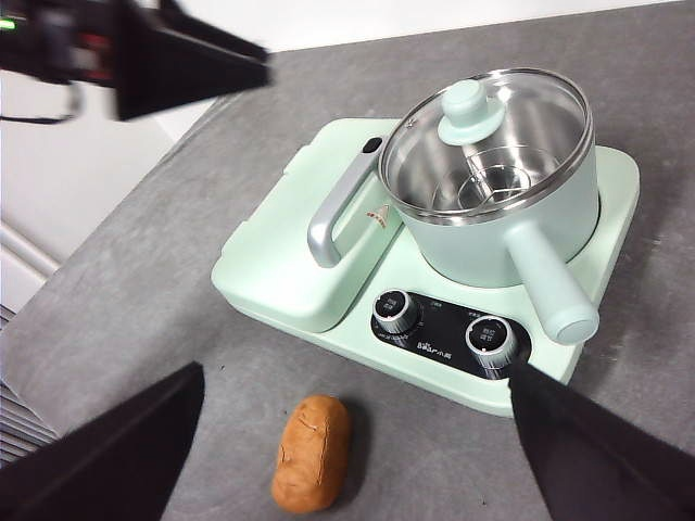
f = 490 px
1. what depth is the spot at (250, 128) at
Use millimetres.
About 863 mm
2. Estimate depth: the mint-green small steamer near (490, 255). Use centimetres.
About 35.5 cm
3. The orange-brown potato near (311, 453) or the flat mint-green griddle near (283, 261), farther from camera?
The flat mint-green griddle
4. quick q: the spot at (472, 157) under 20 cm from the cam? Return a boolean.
False
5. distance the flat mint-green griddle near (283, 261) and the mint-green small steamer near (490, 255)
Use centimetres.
About 19.9 cm
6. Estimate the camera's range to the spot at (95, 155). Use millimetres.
About 1419 mm
